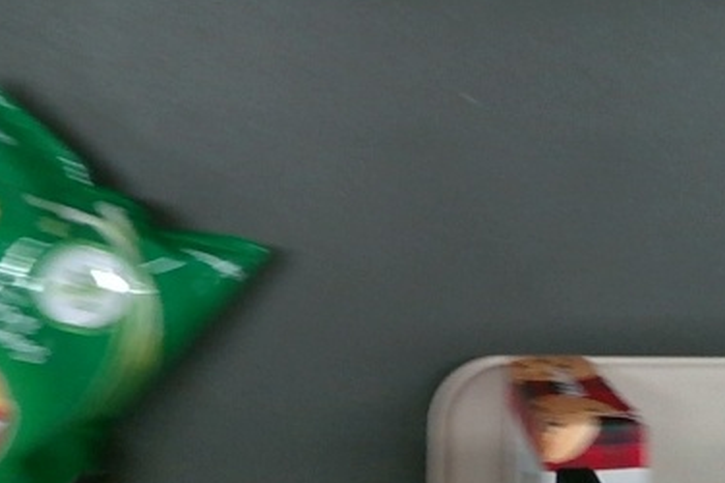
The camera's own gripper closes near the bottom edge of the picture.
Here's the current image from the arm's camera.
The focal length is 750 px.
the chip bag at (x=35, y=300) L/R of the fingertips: left
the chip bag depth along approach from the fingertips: 14.4 cm
